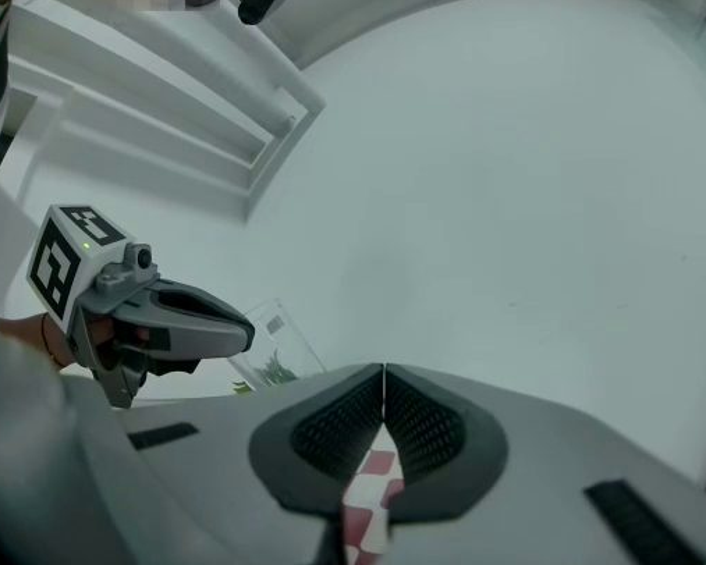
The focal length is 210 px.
**From this vantage point, how far off is the spot at column 531, row 99, in millimetres?**
Approximately 332 mm.

**From this vantage point, how far off is the spot at column 556, row 316, in millimetres?**
Approximately 334 mm.

**From this vantage point, how far off is the spot at column 483, row 162, in millimetres?**
Approximately 423 mm.

**From this vantage point, how far off is the spot at column 325, row 85, in millimetres?**
Approximately 817 mm.

**From this vantage point, how far off is the spot at column 447, row 398, in millimetres?**
Approximately 71 mm.

**From this vantage point, how far off is the spot at column 424, row 146, in millimetres?**
Approximately 516 mm.

**Where along the depth axis is the spot at column 543, row 145, counting from the camera, in millimetres?**
Approximately 331 mm.

